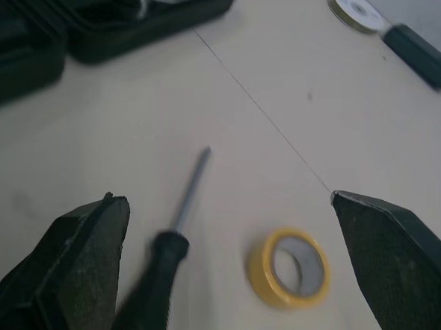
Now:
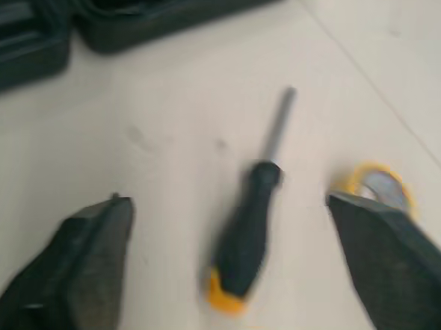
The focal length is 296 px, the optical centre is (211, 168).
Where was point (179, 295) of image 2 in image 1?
out of view
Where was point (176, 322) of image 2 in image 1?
out of view
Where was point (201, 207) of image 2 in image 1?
hidden
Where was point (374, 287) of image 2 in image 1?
on the gripper
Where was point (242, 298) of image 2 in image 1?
out of view
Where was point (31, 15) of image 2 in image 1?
moved
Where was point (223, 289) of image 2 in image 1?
out of view
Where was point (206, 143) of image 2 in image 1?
hidden
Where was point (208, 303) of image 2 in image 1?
out of view
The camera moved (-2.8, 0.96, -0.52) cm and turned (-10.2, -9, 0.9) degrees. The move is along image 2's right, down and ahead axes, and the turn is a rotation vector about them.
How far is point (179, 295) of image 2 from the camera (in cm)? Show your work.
Same point in image 1: out of view, so can't triangulate
Depth by eye ≈ 15.5 cm
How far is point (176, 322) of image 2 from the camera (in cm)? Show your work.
Same point in image 1: out of view, so can't triangulate
Depth by eye ≈ 14.9 cm
